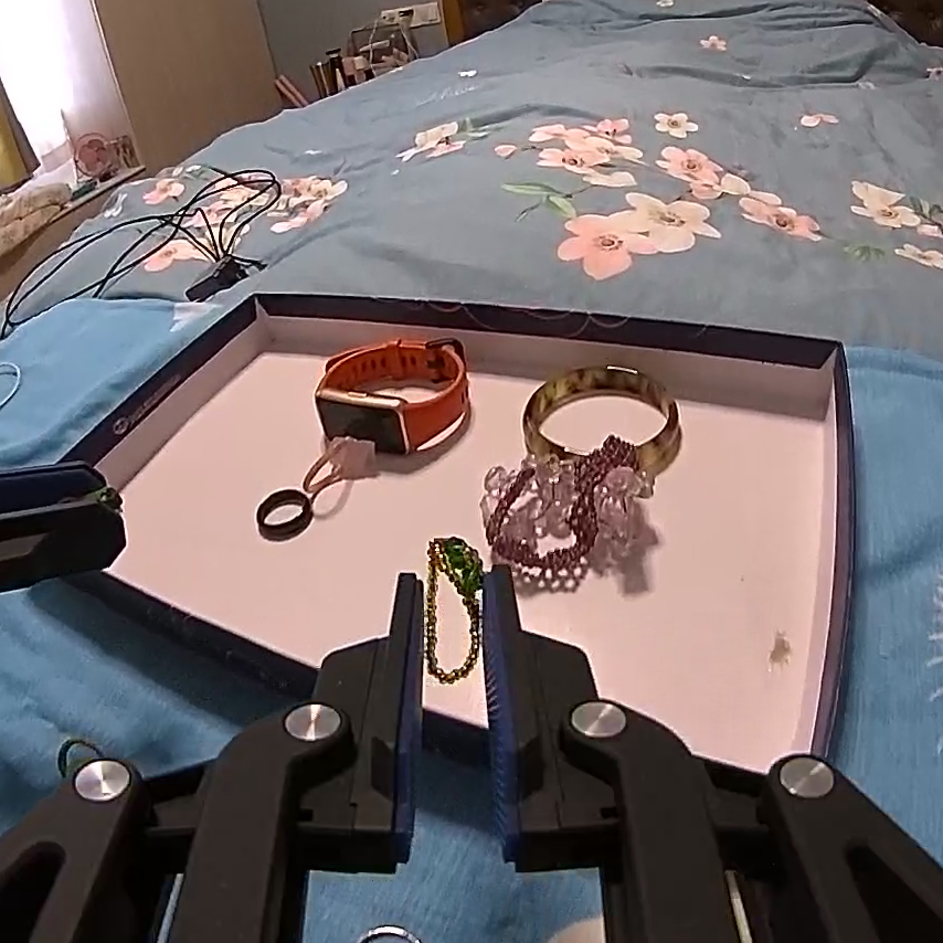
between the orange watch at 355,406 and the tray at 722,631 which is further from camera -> orange watch
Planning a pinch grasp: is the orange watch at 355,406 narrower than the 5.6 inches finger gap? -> Yep
